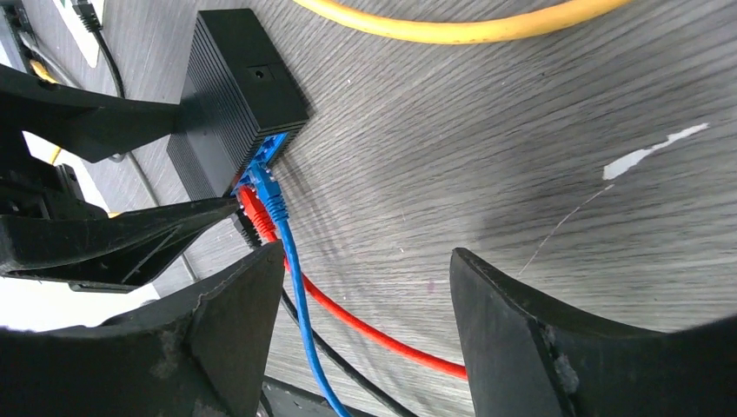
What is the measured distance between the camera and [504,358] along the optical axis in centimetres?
8.6

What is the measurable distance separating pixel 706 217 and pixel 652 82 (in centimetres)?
3.9

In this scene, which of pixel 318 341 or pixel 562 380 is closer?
pixel 562 380

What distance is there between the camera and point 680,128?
96 millimetres

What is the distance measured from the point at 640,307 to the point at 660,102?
6.6 centimetres

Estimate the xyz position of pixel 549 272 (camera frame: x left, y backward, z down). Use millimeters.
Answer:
(-66, -139, 23)

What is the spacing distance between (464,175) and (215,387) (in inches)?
4.27

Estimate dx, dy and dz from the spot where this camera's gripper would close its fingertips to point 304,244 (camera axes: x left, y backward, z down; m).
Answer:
(0.041, -0.104, 0.007)

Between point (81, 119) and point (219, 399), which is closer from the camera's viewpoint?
point (219, 399)

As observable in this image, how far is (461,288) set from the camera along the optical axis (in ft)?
0.419

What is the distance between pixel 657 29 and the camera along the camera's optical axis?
9.1 centimetres

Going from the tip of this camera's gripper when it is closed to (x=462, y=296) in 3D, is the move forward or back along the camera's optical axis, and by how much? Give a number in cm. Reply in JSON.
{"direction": "back", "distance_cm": 2.6}

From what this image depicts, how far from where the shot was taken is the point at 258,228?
0.757ft

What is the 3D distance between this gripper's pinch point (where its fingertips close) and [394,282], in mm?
62

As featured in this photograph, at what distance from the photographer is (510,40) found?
115 millimetres

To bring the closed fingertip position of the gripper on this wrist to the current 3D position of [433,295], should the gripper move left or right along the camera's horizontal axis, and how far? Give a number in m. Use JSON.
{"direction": "right", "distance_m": 0.034}

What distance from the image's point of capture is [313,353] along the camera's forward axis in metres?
0.221

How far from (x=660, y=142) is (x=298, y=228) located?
7.85 inches

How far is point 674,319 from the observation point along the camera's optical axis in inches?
4.56

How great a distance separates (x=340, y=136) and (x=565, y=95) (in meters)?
0.104

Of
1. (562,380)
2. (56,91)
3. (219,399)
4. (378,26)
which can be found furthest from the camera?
(56,91)

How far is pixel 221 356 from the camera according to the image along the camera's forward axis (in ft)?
0.294

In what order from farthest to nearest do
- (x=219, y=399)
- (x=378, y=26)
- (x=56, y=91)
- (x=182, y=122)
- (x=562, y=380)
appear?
(x=182, y=122)
(x=56, y=91)
(x=378, y=26)
(x=219, y=399)
(x=562, y=380)

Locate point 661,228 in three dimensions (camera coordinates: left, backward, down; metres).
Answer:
(-0.085, -0.108, 0.005)

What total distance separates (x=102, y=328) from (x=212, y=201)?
17.3cm

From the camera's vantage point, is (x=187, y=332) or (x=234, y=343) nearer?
(x=187, y=332)

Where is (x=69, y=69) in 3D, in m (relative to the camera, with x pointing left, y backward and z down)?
(0.383, -0.473, -0.179)
